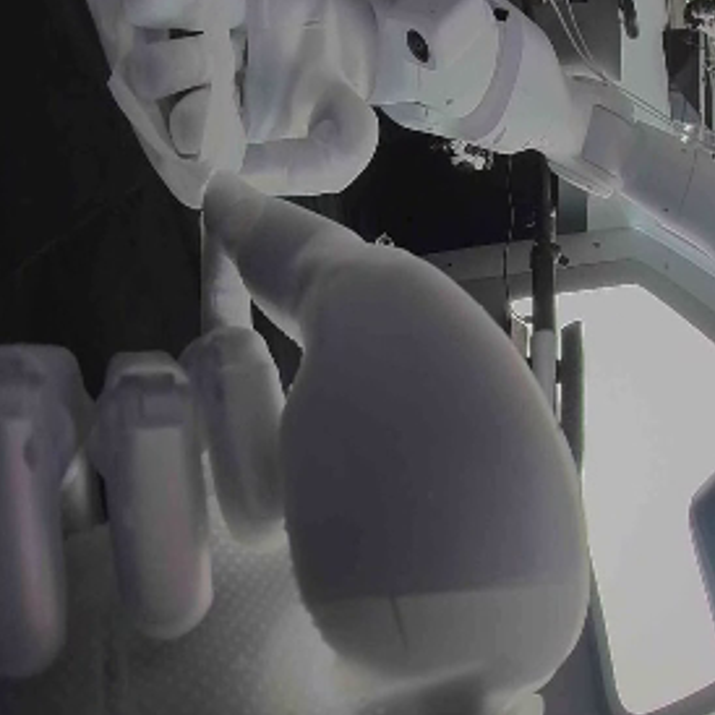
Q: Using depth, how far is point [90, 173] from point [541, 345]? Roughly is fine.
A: 87 centimetres
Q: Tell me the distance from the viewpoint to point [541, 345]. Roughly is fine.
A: 59 centimetres
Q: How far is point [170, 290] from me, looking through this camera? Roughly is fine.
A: 74 centimetres
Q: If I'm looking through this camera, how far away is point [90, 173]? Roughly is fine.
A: 49 centimetres
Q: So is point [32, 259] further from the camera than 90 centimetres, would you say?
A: no
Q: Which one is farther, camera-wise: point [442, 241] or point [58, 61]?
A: point [442, 241]
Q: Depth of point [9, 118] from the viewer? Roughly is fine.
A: 32 centimetres
